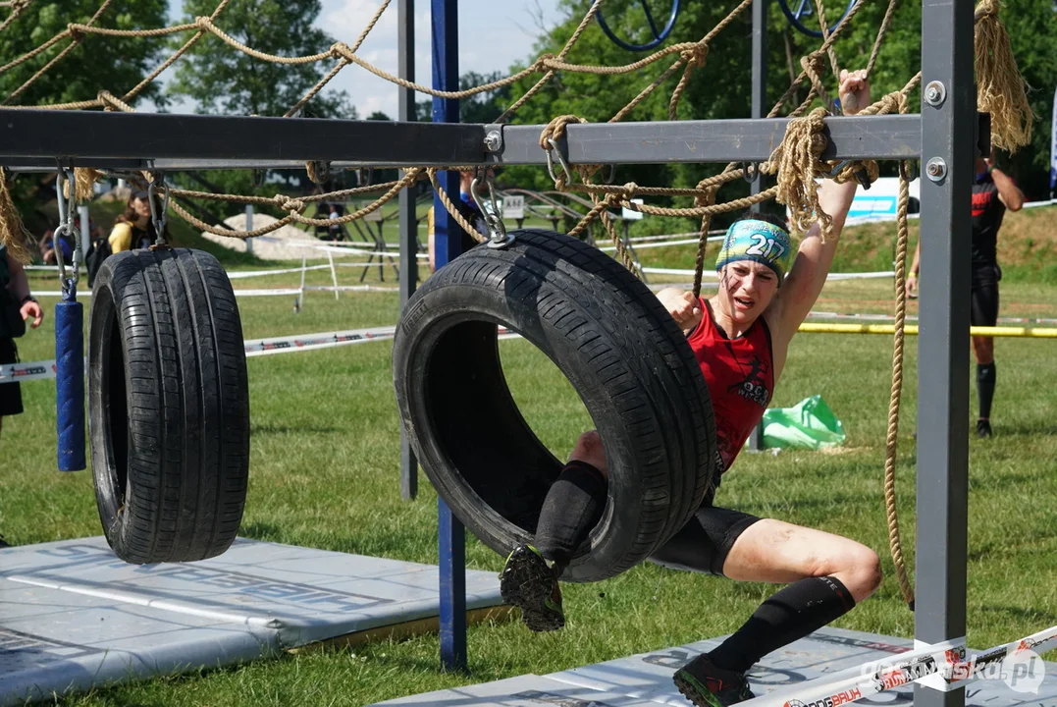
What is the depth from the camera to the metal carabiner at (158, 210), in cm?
677.0
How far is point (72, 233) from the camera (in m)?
6.094
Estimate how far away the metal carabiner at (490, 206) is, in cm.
637.1
